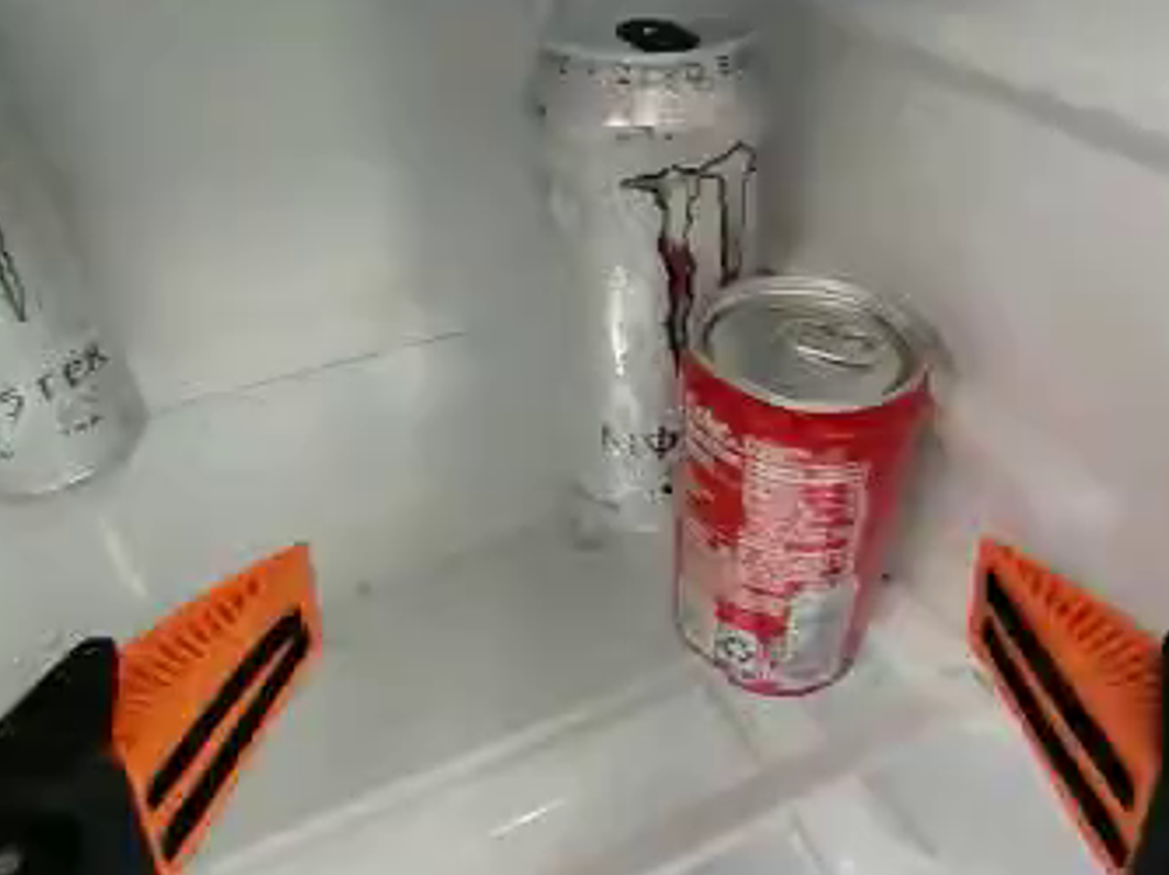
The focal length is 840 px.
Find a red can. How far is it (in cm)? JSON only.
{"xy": [806, 376], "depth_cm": 18.3}
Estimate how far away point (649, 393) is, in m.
0.239
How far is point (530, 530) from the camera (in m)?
0.474
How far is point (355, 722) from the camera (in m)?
0.397
